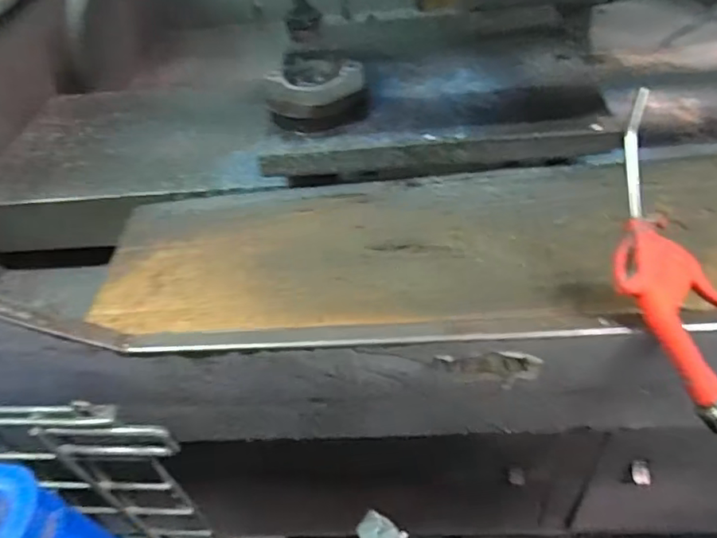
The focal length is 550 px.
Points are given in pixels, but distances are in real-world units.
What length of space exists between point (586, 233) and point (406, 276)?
0.530 feet

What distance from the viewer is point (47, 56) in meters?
0.88

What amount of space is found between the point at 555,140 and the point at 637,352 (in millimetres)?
227

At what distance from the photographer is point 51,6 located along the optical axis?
851mm

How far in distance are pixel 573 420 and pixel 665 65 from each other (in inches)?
19.49

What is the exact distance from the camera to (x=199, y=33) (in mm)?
1322

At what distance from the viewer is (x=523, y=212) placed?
49.8 centimetres

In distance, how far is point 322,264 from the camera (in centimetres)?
49.4

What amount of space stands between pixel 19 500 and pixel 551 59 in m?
0.63

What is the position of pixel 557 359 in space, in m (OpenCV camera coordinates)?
(0.149, 0.068, 0.409)

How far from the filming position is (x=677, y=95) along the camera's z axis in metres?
0.64

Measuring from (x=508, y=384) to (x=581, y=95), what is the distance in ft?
1.02

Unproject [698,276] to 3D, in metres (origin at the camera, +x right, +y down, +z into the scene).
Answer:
(0.235, 0.005, 0.377)

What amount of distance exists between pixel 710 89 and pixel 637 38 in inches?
14.51

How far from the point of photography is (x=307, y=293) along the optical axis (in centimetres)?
47.2

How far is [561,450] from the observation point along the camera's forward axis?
30.02 inches

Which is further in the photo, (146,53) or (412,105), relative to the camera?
(146,53)

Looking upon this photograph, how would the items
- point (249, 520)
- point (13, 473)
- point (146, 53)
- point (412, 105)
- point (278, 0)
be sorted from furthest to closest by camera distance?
point (146, 53) → point (249, 520) → point (412, 105) → point (278, 0) → point (13, 473)

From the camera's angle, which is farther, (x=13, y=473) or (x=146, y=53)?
(x=146, y=53)

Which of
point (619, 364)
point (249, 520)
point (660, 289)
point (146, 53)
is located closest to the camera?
point (660, 289)

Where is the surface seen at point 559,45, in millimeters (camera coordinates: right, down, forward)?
(232, -258, 630)

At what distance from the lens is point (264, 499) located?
0.77 metres

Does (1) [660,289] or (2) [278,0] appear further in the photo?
(2) [278,0]
